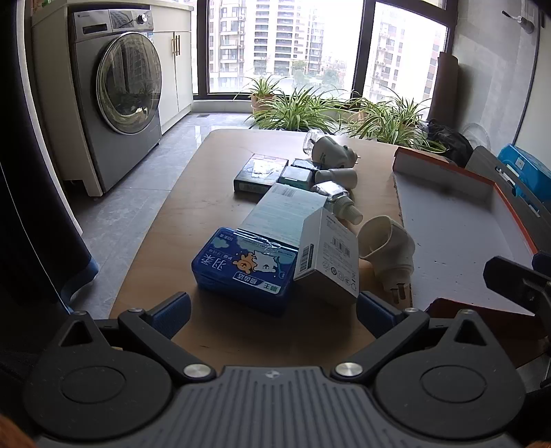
Input: What's farther from the viewpoint: the long teal carton at (x=286, y=213) or the wooden table at (x=214, y=165)?
Output: The wooden table
Input: distance from camera to the blue floss box at (x=245, y=268) in centimeters? No need to be exact. Say it as you would aloud.
Output: Twenty-one centimetres
Input: Work out how far the white plug-in heater at (x=389, y=253) is from the camera's viewpoint. (in centimeters) No need to be exact. Say it as you would aloud.
Output: Twenty-two centimetres
Input: Find the distance between the tilted white carton at (x=327, y=256) and the washing machine at (x=121, y=89). (in centimeters) No need to be exact. Say it as you would aloud.
Output: One hundred nine centimetres
Input: how far away is the long teal carton at (x=286, y=213) from the wooden table at (x=214, y=165)
(in centimeters) No need to be exact. Say it as you would aloud.
Output: Twenty centimetres
